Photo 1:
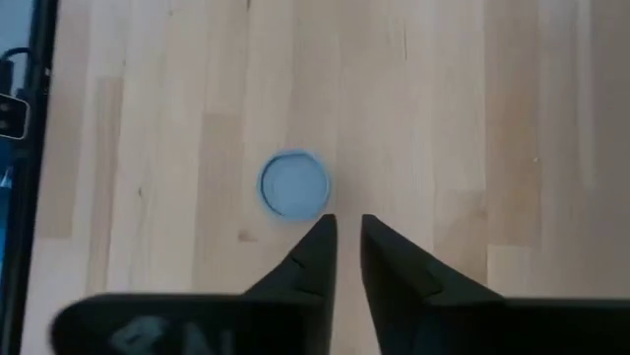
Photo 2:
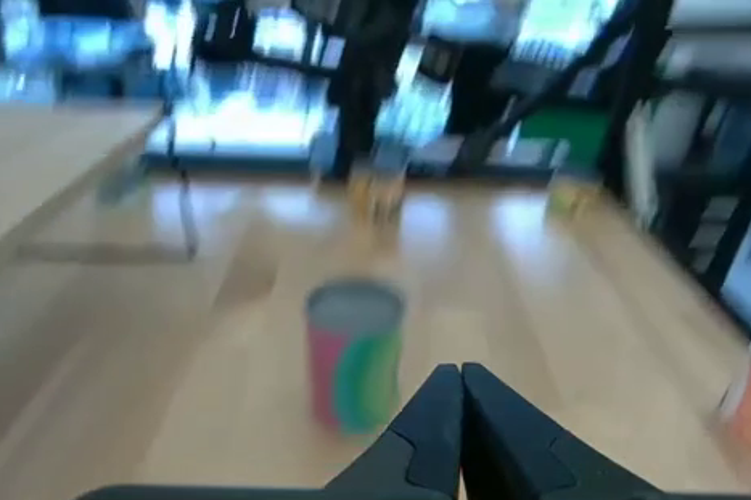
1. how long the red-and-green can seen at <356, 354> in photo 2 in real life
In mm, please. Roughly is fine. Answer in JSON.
{"result_mm": 104}
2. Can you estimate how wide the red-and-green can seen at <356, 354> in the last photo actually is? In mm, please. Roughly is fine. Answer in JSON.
{"result_mm": 55}
